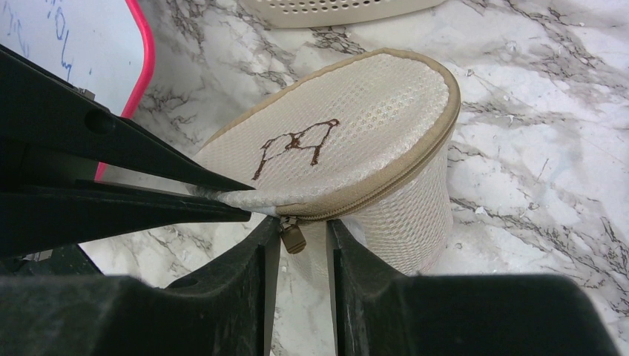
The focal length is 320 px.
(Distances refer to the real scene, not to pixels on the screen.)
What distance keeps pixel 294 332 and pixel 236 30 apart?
347 mm

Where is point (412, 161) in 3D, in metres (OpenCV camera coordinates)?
(0.040, -0.008, 0.136)

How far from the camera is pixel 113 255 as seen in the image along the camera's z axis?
37.9 cm

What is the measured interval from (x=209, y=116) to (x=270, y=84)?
0.267 ft

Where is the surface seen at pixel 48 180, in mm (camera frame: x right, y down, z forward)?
(-88, 0, 104)

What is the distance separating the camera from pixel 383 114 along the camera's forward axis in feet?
0.54

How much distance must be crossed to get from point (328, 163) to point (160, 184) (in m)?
0.29

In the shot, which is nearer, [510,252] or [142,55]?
[142,55]

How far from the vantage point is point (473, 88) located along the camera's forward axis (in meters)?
0.31

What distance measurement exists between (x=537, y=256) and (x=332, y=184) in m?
0.24

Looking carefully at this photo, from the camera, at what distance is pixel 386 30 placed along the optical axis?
13.33 inches

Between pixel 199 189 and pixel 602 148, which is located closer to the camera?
pixel 199 189

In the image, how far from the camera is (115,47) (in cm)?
23.3

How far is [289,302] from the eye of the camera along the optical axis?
1.043 feet

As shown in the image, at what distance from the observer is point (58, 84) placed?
9.2 centimetres

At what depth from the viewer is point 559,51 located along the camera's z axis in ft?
0.96

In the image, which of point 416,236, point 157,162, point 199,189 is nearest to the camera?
point 157,162
